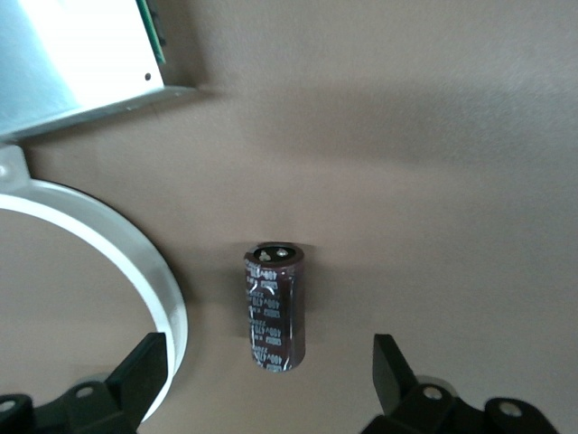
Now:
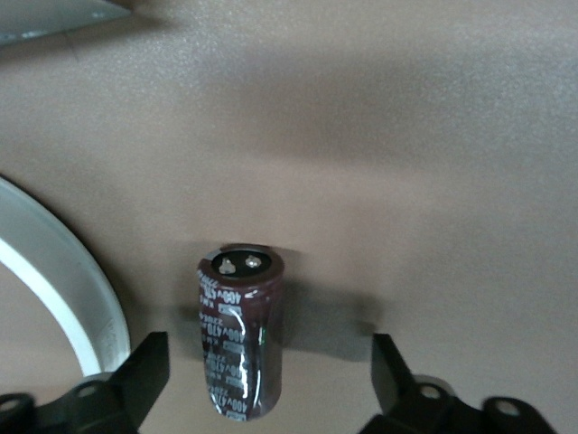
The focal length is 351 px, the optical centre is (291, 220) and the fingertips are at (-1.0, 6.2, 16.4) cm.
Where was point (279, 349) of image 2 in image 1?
[304, 317]
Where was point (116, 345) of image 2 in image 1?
[179, 324]
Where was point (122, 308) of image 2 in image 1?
[182, 297]
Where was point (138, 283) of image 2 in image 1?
[195, 276]
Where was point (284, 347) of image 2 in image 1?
[309, 315]
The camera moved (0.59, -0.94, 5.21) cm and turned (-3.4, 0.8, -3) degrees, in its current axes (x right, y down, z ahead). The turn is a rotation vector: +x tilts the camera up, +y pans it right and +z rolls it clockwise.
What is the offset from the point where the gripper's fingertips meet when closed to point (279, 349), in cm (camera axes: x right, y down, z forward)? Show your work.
Match in image 1: (304, 317)
Lens distortion: small
Without the rotation = (304, 317) rotated by (3.4, -0.8, 3) degrees = (294, 295)
Parallax in y = 295 - 349 = -54 px
Pixels from centre = 295 - 220 = 75 px
Depth = (focal length * move down - pixels from centre * move ahead) / parallax = (351 * (-0.94) - 75 * 5.21) / (-54) = (-329.94 - 390.75) / (-54) = -720.69 / (-54) = 13.3 cm
Right of the camera = (x - centre x) * depth / focal length = (279 - 291) * 13.3 / 351 = -0.5 cm
Down from the camera = (y - centre y) * depth / focal length = (349 - 220) * 13.3 / 351 = 4.9 cm
From the fingertips = (right, down, depth) - fingertips = (-0.5, 4.9, 13.3) - (-1.0, 6.2, 16.4) = (0.5, -1.3, -3.1) cm
Would closing now pinch that exact spot? maybe
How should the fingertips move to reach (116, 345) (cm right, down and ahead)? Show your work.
Match in image 1: (179, 324)
Lens distortion: small
Without the rotation = (179, 324) rotated by (3.4, -0.8, 3) degrees = (171, 296)
Parallax in x = 171 - 116 = 55 px
Pixels from centre = 171 - 291 = -120 px
Depth = (focal length * move right - pixels from centre * move ahead) / parallax = (351 * 0.59 - (-120) * 5.21) / 55 = (207.09 - (-625.2)) / 55 = 832.29 / 55 = 15.1 cm
Right of the camera = (x - centre x) * depth / focal length = (116 - 291) * 15.1 / 351 = -7.5 cm
Down from the camera = (y - centre y) * depth / focal length = (345 - 220) * 15.1 / 351 = 5.4 cm
From the fingertips = (right, down, depth) - fingertips = (-7.5, 5.4, 15.1) - (-1.0, 6.2, 16.4) = (-6.5, -0.8, -1.3) cm
Would closing now pinch that exact spot? no
